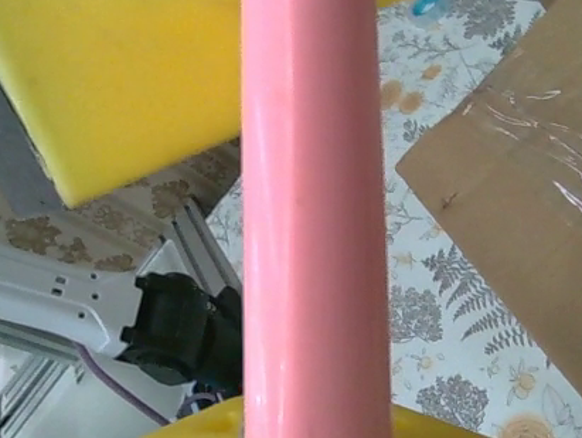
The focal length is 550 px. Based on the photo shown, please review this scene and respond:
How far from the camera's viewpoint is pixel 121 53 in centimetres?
6.7

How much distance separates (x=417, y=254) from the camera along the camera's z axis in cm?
49.0

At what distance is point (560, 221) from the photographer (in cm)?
23.1

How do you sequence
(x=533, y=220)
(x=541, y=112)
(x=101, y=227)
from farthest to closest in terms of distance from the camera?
(x=101, y=227), (x=541, y=112), (x=533, y=220)

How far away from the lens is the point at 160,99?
2.80 inches

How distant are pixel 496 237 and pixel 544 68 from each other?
0.09m

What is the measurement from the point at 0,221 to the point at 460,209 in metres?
0.64

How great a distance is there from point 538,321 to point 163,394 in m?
0.53

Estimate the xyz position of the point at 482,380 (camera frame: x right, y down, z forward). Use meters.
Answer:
(0.138, 0.116, 0.398)

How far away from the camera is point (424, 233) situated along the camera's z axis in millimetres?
495

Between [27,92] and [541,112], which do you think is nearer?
[27,92]

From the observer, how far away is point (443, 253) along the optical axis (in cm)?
47.1

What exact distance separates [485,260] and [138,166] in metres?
0.21

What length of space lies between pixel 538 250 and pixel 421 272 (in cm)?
24.7

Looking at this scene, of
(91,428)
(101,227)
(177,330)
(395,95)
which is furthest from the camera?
(101,227)

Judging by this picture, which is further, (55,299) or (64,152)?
(55,299)

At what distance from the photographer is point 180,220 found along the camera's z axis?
81.7 centimetres

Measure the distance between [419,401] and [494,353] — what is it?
0.229 ft

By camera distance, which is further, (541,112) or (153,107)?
(541,112)

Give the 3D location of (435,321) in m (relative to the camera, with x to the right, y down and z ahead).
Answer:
(0.117, 0.082, 0.447)

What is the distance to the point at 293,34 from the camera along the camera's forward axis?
51 mm

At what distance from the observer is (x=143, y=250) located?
0.84 metres

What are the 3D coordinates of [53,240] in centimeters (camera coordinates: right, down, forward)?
(-32.9, 2.9, 76.8)
